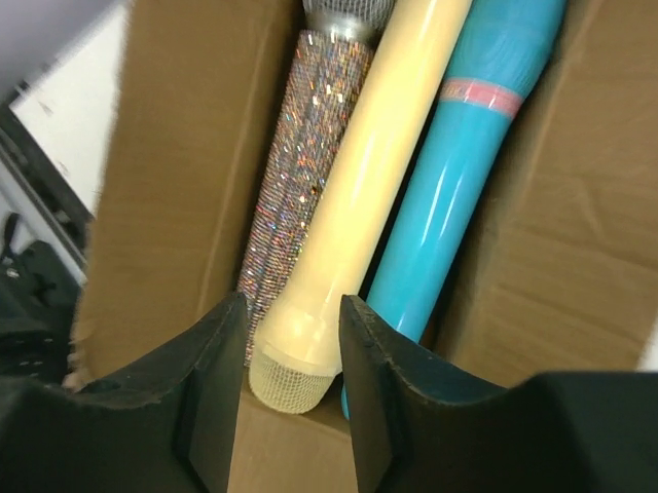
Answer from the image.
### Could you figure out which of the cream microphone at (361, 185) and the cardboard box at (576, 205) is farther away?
The cream microphone

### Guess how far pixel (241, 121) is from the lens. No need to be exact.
22 centimeters

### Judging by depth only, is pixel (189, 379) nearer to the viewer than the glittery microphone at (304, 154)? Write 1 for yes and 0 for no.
1

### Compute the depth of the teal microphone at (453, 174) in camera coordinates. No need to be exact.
20 centimeters

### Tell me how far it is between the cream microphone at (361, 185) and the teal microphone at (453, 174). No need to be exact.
4 centimeters

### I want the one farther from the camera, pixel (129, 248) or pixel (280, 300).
Pixel (280, 300)

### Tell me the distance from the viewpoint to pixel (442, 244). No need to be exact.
21 centimeters

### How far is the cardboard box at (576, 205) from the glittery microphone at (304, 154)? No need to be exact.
12 centimeters

